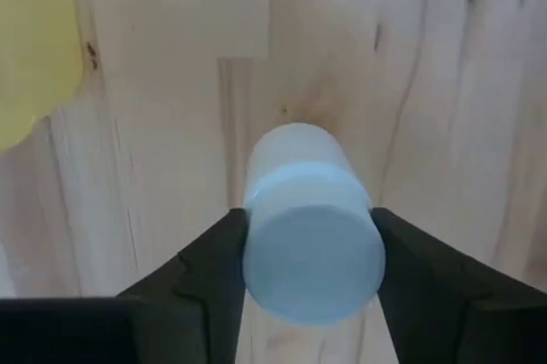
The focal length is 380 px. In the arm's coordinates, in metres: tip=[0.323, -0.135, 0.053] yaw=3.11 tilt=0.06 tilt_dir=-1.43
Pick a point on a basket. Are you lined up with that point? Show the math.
Basket: pixel (13, 59)
Where the gripper would land: (310, 223)
Gap right in the picture ≈ -0.084 m
Gap up in the picture ≈ 0.046 m
Picture right, in the arm's axes = (cos(yaw), sin(yaw)) = (cos(3.11), sin(3.11)) = (-1.000, 0.032)
Picture up, in the arm's axes = (-sin(yaw), cos(yaw)) = (-0.032, -1.000)
Move = gap right * picture right + gap up * picture up = -0.084 * (-1.000, 0.032) + 0.046 * (-0.032, -1.000) = (0.083, -0.049) m
New position = tip + move = (0.323, -0.135) + (0.083, -0.049) = (0.406, -0.184) m
Distance to move = sqrt(0.083^2 + (-0.049)^2) = 0.096 m
Lined up (within 0.02 m)? 0.096 >= 0.02, so no
